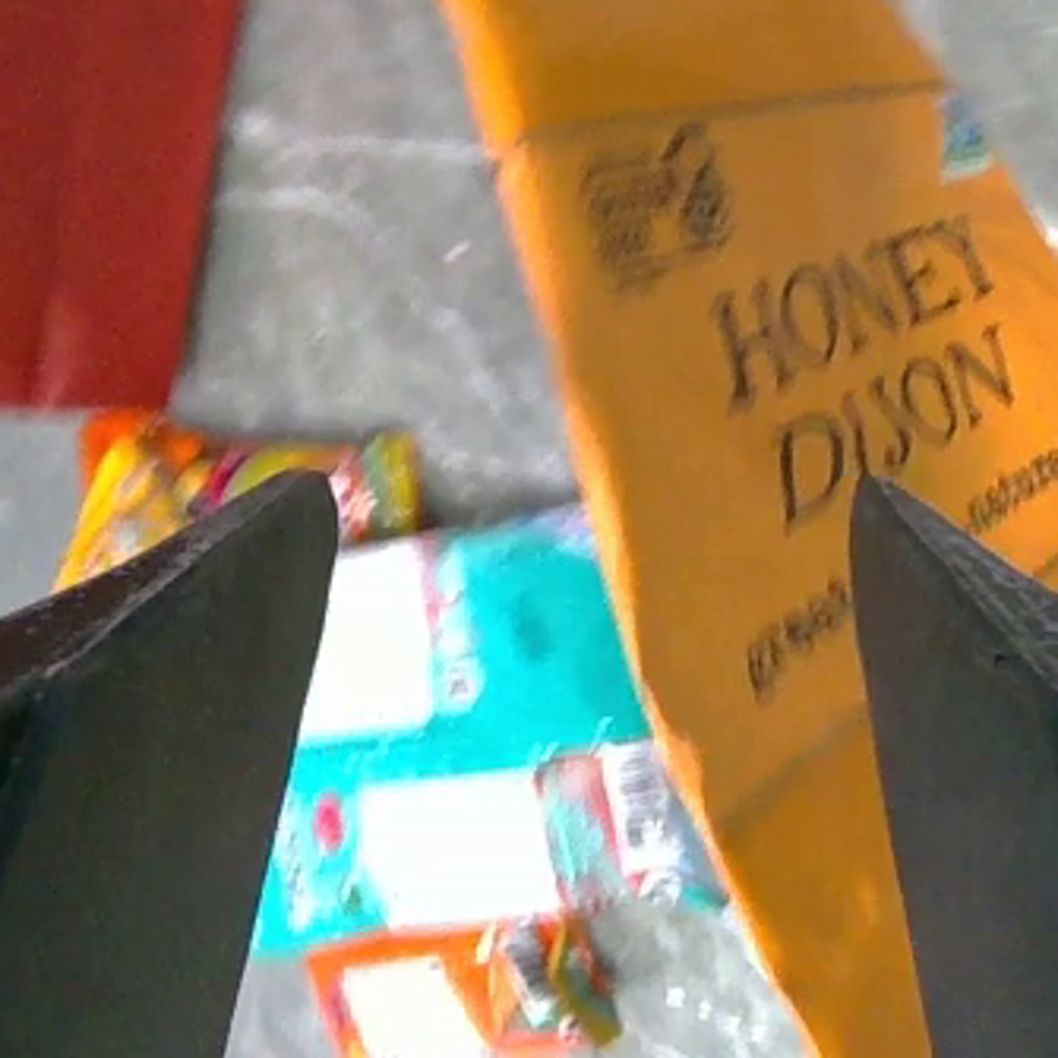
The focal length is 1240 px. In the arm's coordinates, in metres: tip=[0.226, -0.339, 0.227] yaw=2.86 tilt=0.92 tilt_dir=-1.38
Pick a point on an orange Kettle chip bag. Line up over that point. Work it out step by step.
Orange Kettle chip bag: pixel (800, 288)
Spot straight below the gripper: (762, 476)
Gap right in the picture: about -0.004 m
Gap up in the picture: about 0.026 m
Picture right, in the arm's axes = (cos(yaw), sin(yaw)) = (cos(2.86), sin(2.86)) = (-0.961, 0.278)
Picture up, in the arm's axes = (-sin(yaw), cos(yaw)) = (-0.278, -0.961)
Move = gap right * picture right + gap up * picture up = -0.004 * (-0.961, 0.278) + 0.026 * (-0.278, -0.961) = (-0.003, -0.026) m
Target = tip + move = (0.226, -0.339) + (-0.003, -0.026) = (0.223, -0.365) m
Distance to move = sqrt((-0.003)^2 + (-0.026)^2) = 0.026 m
Lined up already (within 0.02 m)? 0.026 >= 0.02, so no
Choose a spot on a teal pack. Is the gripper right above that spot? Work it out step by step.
Teal pack: pixel (475, 775)
Spot straight below the gripper: (762, 476)
Gap right in the picture: about -0.164 m
Gap up in the picture: about -0.130 m
Picture right, in the arm's axes = (cos(yaw), sin(yaw)) = (cos(2.86), sin(2.86)) = (-0.961, 0.278)
Picture up, in the arm's axes = (-sin(yaw), cos(yaw)) = (-0.278, -0.961)
Move = gap right * picture right + gap up * picture up = -0.164 * (-0.961, 0.278) + (-0.130) * (-0.278, -0.961) = (0.194, 0.079) m
Target = tip + move = (0.226, -0.339) + (0.194, 0.079) = (0.420, -0.260) m
Distance to move = sqrt(0.194^2 + 0.079^2) = 0.209 m
Lined up (within 0.02 m)? 0.209 >= 0.02, so no
